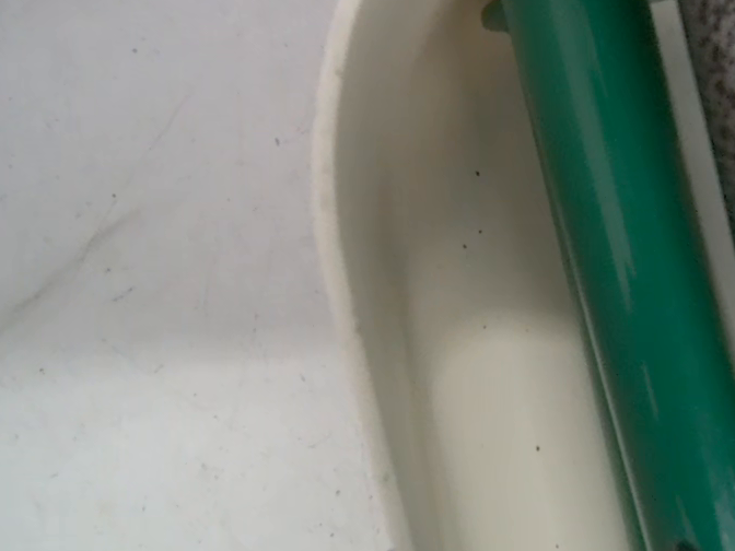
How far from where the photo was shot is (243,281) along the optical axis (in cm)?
16.3

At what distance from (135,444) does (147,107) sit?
0.212ft

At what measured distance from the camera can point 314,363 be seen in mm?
165

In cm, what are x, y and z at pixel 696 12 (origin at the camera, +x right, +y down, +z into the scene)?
(3.7, -2.8, 7.5)

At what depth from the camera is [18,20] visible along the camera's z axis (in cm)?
15.9

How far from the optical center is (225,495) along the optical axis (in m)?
0.170

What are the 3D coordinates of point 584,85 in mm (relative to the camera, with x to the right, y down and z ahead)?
(28, -23, 89)

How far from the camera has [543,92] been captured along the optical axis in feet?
0.305

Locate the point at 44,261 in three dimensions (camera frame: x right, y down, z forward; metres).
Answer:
(-0.063, -0.004, 0.165)

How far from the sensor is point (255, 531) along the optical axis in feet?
0.559

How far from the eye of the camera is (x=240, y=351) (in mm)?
165

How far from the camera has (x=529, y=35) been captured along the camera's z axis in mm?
92

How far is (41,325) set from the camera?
0.167 meters
